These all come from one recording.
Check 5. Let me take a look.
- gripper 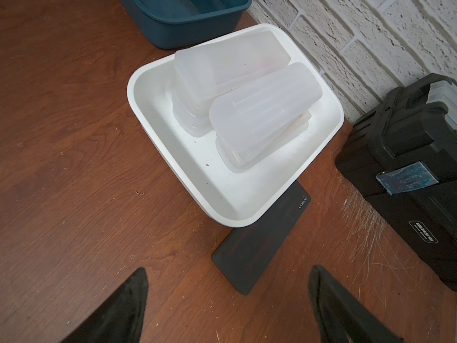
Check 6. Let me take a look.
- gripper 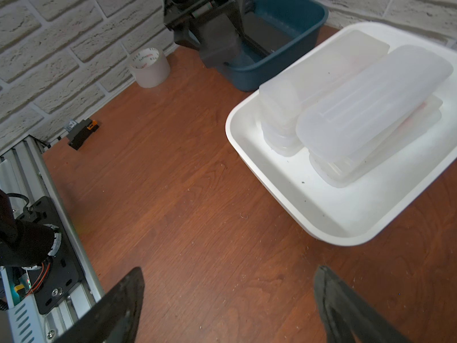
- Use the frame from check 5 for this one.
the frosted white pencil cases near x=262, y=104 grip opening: 7.7 cm
